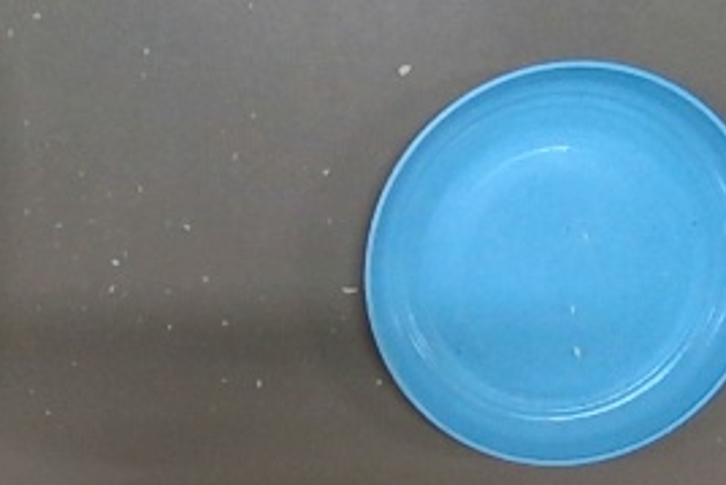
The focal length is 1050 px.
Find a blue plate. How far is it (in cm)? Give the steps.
Pixel: (567, 247)
Edges: (568, 63), (568, 464)
Size in the image = 464 − 63 = 401 px
Real size ≈ 19.9 cm
Distance = focal length × real size ÷ size in the image = 1050 × 19.9 ÷ 401 = 52.1 cm
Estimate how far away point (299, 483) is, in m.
0.57
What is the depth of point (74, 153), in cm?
51.9
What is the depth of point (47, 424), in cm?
55.9
